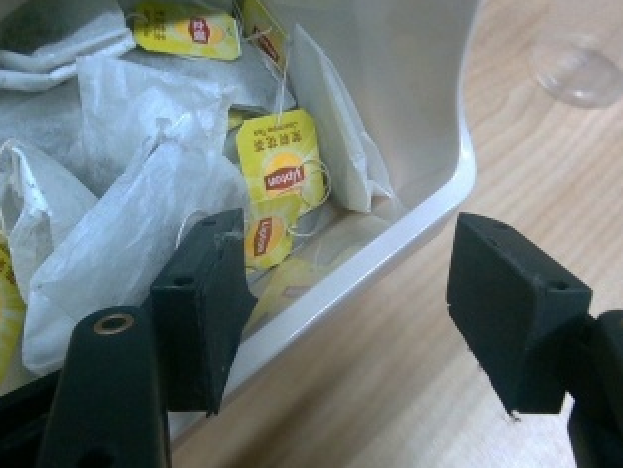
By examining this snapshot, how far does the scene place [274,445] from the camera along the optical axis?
0.135 metres

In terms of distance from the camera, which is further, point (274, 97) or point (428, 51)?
point (274, 97)

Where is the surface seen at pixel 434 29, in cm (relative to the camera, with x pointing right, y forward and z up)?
(2.7, 9.6, 4.6)

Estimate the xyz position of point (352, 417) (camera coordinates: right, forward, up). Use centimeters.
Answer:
(1.3, 13.9, -5.9)

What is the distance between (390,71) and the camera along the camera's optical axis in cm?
11.3

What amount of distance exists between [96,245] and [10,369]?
0.028 metres

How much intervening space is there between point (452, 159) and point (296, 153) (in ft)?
0.150

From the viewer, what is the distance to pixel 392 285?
0.161 meters

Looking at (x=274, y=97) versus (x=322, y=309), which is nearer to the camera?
(x=322, y=309)

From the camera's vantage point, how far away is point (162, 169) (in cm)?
9.5

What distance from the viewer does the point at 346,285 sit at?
9.0 cm

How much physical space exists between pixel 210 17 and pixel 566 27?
0.204 m

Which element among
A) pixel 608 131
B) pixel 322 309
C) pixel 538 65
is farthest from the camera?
pixel 538 65

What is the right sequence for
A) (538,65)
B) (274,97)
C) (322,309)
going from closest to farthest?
(322,309) → (274,97) → (538,65)

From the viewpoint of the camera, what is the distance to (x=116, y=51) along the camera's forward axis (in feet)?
0.355

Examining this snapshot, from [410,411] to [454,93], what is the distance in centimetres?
9.8

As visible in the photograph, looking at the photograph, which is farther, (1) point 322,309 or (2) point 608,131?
(2) point 608,131

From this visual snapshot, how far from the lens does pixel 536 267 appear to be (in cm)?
7.6

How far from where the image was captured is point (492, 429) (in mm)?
137

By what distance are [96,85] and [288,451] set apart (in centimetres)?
11.7

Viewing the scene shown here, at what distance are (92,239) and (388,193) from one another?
81 millimetres

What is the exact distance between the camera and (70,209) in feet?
0.303

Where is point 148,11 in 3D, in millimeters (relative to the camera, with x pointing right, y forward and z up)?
(-50, 132, 68)
